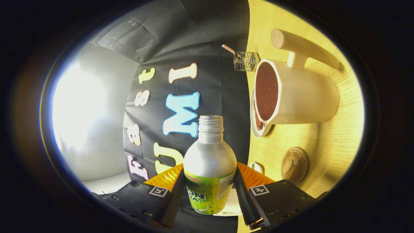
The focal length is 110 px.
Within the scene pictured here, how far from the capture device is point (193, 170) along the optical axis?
0.095 meters

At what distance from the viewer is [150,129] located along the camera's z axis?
751 millimetres

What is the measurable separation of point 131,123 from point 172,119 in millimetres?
520

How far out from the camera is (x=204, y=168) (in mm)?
92

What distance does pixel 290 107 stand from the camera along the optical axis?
65 mm

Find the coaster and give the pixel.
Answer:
[294,165]

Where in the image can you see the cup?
(300,97)

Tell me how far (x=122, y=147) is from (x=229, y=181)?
4.361 ft

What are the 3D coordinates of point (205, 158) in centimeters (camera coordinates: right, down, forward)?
(-0.4, 4.1, 9.5)

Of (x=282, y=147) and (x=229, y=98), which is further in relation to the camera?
(x=229, y=98)

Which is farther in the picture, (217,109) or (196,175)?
(217,109)

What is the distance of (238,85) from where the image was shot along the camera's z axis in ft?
2.010

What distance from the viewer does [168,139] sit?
696 millimetres

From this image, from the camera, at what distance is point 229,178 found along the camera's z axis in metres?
0.097

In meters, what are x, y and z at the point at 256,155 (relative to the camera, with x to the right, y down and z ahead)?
(0.169, 0.145, 0.337)

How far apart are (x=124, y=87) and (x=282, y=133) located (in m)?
1.510

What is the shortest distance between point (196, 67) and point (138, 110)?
26.59 inches

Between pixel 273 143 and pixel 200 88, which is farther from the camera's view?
pixel 200 88

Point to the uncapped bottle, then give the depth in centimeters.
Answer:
(210, 168), 9.1 centimeters

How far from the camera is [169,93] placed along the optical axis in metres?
0.746
